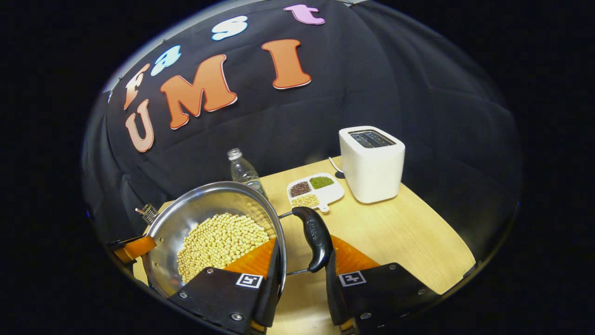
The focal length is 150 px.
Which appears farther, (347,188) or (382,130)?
(382,130)

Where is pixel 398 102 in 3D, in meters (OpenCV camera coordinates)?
(0.530, -0.416, 0.577)

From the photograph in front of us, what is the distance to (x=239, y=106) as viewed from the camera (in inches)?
20.39

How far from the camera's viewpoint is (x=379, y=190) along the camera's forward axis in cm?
30.1

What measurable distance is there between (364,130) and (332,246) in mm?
392

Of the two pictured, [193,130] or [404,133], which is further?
[404,133]

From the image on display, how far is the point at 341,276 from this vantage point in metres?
0.063

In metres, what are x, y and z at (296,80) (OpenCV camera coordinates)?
(-0.007, -0.426, 0.513)

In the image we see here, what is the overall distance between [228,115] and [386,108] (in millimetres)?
754

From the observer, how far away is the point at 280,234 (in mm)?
117

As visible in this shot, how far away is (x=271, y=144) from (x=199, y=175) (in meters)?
0.408

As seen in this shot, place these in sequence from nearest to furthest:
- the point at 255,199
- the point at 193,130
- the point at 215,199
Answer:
the point at 255,199, the point at 215,199, the point at 193,130

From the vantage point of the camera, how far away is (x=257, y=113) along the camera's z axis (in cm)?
55.4

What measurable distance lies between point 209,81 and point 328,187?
65.7 cm

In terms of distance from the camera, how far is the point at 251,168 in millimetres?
323

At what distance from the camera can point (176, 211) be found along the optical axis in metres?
0.178

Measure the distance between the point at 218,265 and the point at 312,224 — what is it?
15.2 cm

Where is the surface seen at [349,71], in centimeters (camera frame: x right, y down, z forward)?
(23.5, -52.0, 51.1)

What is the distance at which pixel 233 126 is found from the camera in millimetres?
556

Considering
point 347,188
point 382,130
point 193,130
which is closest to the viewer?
point 347,188

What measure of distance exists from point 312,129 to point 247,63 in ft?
1.470

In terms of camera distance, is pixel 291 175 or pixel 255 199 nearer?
pixel 255 199

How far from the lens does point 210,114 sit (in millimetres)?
500
